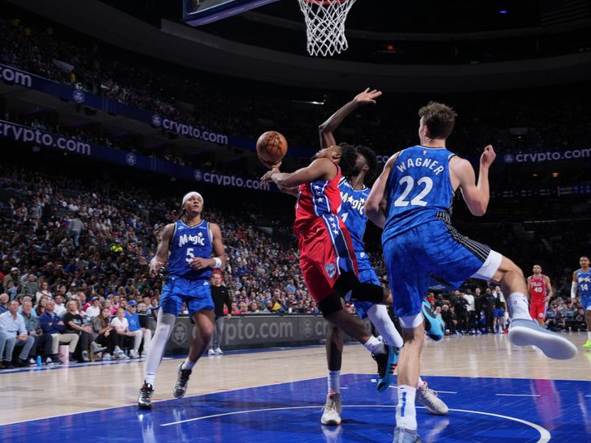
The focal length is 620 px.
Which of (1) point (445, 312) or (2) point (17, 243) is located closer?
(2) point (17, 243)

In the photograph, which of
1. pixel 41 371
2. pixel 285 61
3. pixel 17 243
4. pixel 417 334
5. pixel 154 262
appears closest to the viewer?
pixel 417 334

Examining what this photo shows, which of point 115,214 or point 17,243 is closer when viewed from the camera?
point 17,243

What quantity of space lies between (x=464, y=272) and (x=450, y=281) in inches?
5.1

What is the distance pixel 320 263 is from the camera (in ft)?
16.5

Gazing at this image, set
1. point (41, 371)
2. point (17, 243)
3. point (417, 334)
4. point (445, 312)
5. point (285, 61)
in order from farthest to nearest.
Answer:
1. point (285, 61)
2. point (445, 312)
3. point (17, 243)
4. point (41, 371)
5. point (417, 334)

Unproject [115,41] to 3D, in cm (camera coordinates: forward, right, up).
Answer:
(3118, -897, 893)

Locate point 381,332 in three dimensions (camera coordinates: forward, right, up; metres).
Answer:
(5.17, 0.71, -0.92)

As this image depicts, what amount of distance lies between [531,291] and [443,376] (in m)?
6.80

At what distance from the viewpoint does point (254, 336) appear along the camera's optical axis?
1643 cm

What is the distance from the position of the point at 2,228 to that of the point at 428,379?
1400cm

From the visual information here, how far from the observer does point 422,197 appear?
156 inches

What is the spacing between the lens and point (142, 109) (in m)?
28.0

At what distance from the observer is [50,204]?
68.6 ft

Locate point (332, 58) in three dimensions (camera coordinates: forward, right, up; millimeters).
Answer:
(34214, 2016, 8963)

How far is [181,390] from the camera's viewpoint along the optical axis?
6.25 m

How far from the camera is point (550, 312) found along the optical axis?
2365cm

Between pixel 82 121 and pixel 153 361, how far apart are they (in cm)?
2518

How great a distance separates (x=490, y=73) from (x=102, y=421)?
3512cm

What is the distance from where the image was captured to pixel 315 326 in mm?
18663

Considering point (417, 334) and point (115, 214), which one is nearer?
point (417, 334)

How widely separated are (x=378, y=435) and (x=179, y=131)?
26070 millimetres

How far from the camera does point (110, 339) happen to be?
13.1 m
